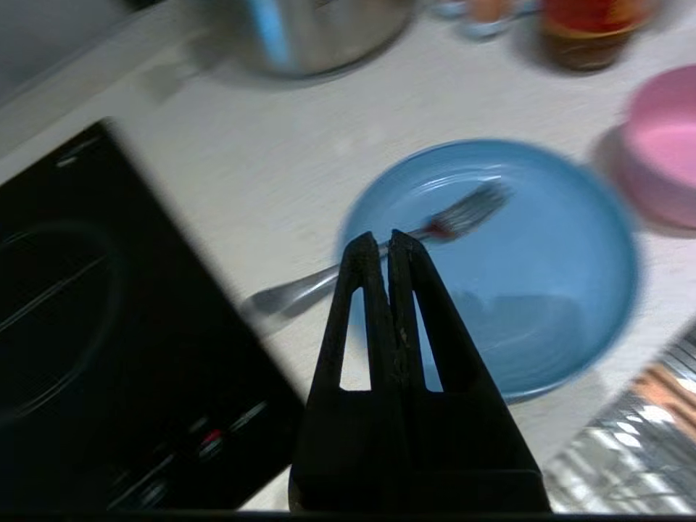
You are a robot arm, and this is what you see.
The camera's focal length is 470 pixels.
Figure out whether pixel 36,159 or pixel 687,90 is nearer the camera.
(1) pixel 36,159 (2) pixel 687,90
(2)
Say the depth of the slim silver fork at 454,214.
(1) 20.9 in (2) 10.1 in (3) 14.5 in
(3)
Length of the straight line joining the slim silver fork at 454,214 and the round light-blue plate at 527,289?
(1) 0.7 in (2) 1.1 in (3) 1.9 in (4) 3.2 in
(4)
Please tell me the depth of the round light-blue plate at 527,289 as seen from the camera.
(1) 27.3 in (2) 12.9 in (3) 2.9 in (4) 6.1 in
(2)
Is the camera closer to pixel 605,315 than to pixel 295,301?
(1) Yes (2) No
(1)
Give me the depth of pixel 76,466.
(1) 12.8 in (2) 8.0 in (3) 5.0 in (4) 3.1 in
(1)
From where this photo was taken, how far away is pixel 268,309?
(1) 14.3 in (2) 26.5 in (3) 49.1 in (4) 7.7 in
(1)
